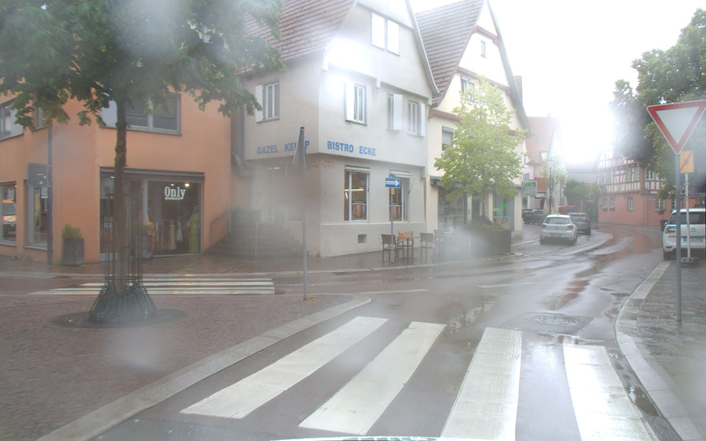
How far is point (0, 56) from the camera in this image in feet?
12.1

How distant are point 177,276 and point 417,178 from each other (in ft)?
41.8

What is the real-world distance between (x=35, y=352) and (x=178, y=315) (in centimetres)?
523

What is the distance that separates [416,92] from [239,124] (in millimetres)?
7461

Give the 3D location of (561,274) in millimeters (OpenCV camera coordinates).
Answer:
(5339, 1437, 15634)

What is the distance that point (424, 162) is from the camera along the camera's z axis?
2591 cm

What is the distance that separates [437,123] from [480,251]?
764cm

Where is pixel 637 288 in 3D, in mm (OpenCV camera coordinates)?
(5997, 1477, 12792)

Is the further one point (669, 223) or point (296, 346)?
point (669, 223)

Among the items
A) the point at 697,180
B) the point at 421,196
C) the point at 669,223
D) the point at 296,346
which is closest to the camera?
the point at 296,346

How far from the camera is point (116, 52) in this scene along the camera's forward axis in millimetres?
7757

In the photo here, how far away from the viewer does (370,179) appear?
22963 mm

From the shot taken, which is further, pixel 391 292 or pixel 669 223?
pixel 669 223

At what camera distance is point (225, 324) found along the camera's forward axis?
318 inches

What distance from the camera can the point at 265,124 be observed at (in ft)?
73.3

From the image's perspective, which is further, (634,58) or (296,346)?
(634,58)

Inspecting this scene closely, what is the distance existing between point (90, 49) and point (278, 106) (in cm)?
1504

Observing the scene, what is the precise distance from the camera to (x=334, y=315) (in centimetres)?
919

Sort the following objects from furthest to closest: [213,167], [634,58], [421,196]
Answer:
[421,196] > [213,167] > [634,58]

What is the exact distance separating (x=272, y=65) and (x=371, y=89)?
13.8m

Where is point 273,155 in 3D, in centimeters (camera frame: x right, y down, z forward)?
(-314, -217, 2187)

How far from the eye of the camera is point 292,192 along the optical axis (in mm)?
21788

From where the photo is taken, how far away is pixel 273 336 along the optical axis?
7341mm
